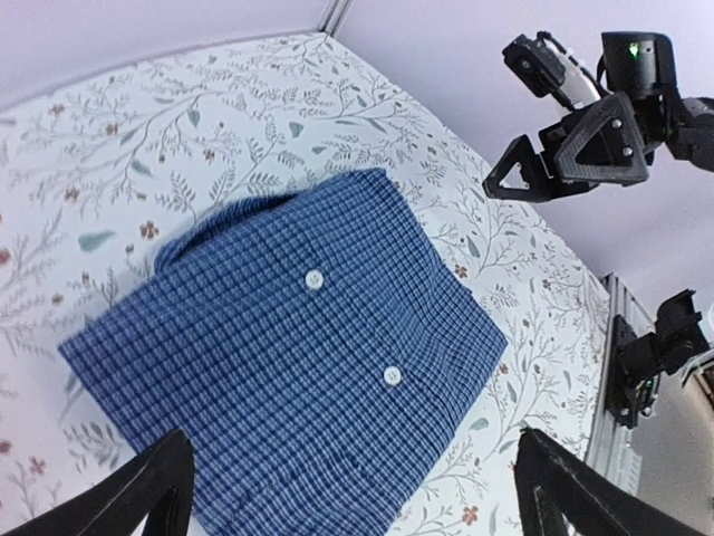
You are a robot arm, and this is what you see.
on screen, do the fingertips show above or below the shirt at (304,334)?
below
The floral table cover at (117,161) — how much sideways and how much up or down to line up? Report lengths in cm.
left 21.6 cm, then up 4.5 cm
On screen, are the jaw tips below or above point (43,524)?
above
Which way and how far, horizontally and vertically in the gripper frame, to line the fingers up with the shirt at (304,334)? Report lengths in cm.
left 3.4 cm, then down 6.2 cm
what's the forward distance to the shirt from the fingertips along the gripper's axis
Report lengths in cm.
around 14.0 cm
